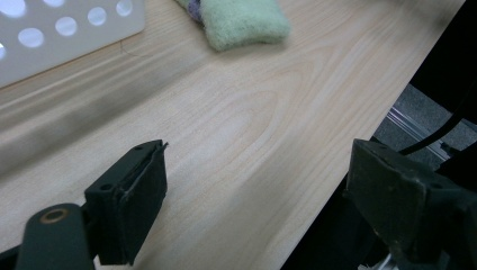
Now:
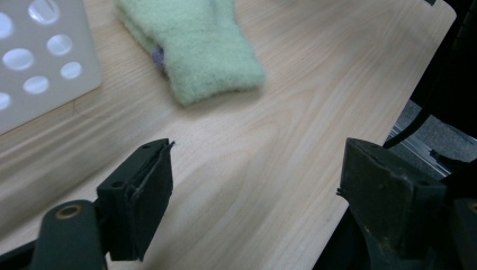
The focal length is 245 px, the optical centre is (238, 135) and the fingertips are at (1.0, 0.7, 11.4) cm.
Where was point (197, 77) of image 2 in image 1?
[231, 22]
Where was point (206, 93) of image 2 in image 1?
[238, 38]
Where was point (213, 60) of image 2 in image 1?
[244, 8]
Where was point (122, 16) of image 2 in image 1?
out of view
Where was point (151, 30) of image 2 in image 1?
out of view
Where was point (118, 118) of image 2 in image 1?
[160, 58]
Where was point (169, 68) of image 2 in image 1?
[205, 14]
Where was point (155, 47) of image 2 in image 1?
out of view
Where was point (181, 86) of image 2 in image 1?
[217, 29]
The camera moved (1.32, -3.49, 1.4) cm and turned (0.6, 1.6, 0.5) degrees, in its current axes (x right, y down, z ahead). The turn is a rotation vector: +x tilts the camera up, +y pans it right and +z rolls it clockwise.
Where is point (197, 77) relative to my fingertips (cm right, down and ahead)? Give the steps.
In image 1: (231, 22)
Lens distortion: small
With the camera's turn undone = (231, 22) rotated by (-0.6, -1.6, -0.5) degrees = (223, 25)
Parallax in y = 25 − 77 = -52 px
Pixels from centre = 25 − 135 = -110 px
Depth = (focal length × move down − pixels from centre × move ahead) ÷ parallax = (245 × (-3.49) − (-110) × 1.4) ÷ (-52) = (-855.05 − (-154)) ÷ (-52) = -701.05 ÷ (-52) = 13.5 cm
Right of the camera = (x − centre x) × depth ÷ focal length = (197 − 238) × 13.5 ÷ 245 = -2.3 cm
Down from the camera = (y − centre y) × depth ÷ focal length = (77 − 135) × 13.5 ÷ 245 = -3.2 cm
From the fingertips = (right, down, depth) − fingertips = (-2.3, -3.2, 13.5) − (1.0, 0.7, 11.4) = (-3.3, -3.9, 2.1) cm
Between the fingers? no
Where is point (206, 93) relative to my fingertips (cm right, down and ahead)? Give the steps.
In image 1: (238, 38)
Lens distortion: small
With the camera's turn undone = (238, 38) rotated by (-0.6, -1.6, -0.5) degrees = (230, 41)
Parallax in y = 41 − 93 = -52 px
Pixels from centre = 41 − 135 = -94 px
Depth = (focal length × move down − pixels from centre × move ahead) ÷ parallax = (245 × (-3.49) − (-94) × 1.4) ÷ (-52) = (-855.05 − (-131.6)) ÷ (-52) = -723.45 ÷ (-52) = 13.9 cm
Right of the camera = (x − centre x) × depth ÷ focal length = (206 − 238) × 13.9 ÷ 245 = -1.8 cm
Down from the camera = (y − centre y) × depth ÷ focal length = (93 − 135) × 13.9 ÷ 245 = -2.4 cm
From the fingertips = (right, down, depth) − fingertips = (-1.8, -2.4, 13.9) − (1.0, 0.7, 11.4) = (-2.8, -3.1, 2.5) cm
Between the fingers? no
